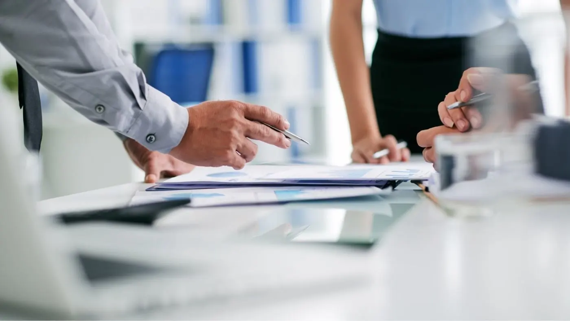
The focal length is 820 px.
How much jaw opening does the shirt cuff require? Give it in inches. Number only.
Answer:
3.5
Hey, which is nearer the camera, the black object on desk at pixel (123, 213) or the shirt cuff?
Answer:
black object on desk
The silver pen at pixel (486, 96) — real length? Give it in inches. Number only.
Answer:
5.0
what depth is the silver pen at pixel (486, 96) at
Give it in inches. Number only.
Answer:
43.2
